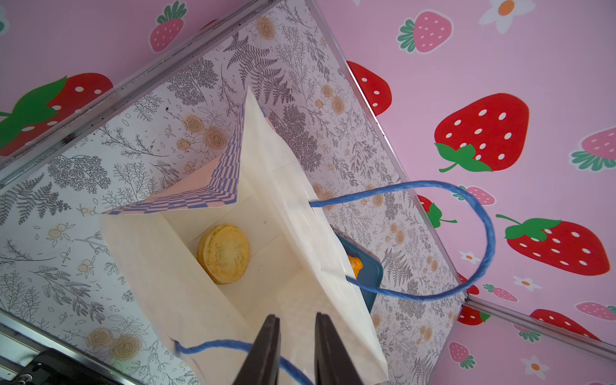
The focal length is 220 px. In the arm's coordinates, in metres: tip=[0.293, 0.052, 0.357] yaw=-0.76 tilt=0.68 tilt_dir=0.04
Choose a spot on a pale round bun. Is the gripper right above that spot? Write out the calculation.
Pale round bun: pixel (223, 252)
Spot straight below the gripper: (213, 233)
Error right in the picture ≈ 0.014 m
Error up in the picture ≈ -0.028 m
Picture right, in the arm's axes = (cos(yaw), sin(yaw)) = (cos(-0.76), sin(-0.76)) = (0.725, -0.689)
Picture up, in the arm's axes = (-sin(yaw), cos(yaw)) = (0.689, 0.725)
Move = error right × picture right + error up × picture up = 0.014 × (0.725, -0.689) + (-0.028) × (0.689, 0.725) = (-0.009, -0.030) m
Target = tip + move = (0.293, 0.052) + (-0.009, -0.030) = (0.284, 0.022) m
Distance to move = √((-0.009)² + (-0.030)²) = 0.031 m
Lined up (within 0.02 m)? 0.031 ≥ 0.02, so no
